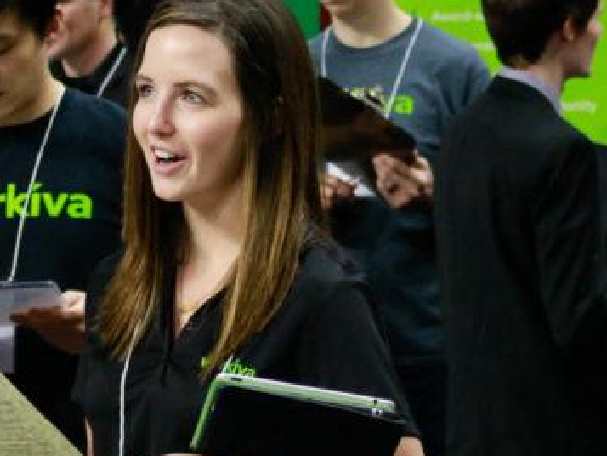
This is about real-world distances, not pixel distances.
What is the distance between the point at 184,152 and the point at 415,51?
7.63 feet

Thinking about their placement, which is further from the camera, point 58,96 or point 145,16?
point 145,16

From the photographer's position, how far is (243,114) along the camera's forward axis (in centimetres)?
209

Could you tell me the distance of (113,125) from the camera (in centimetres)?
289

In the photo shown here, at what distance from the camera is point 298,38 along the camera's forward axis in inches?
84.3

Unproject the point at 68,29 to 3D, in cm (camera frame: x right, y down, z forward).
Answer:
(-54, -46, 417)

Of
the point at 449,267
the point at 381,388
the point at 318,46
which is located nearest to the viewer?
the point at 381,388

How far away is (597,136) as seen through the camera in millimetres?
4812

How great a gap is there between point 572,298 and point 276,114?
60.2 inches

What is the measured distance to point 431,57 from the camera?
4341 millimetres

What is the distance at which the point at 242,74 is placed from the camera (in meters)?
2.08

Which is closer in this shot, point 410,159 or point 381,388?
point 381,388

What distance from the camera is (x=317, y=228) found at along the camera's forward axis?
2107 mm

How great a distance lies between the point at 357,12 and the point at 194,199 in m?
2.30

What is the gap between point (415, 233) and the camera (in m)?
4.28

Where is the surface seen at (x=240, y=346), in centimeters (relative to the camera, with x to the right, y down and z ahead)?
(-7, 13, 200)

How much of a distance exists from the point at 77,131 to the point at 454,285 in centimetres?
114

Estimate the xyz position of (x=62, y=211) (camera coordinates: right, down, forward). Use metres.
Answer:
(-0.38, -0.02, 2.81)

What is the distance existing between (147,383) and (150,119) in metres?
0.30

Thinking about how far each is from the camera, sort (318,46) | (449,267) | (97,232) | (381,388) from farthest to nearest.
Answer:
(318,46) > (449,267) > (97,232) > (381,388)

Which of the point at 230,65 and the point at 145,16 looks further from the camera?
the point at 145,16

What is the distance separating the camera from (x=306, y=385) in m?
1.99

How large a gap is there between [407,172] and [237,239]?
6.29 feet
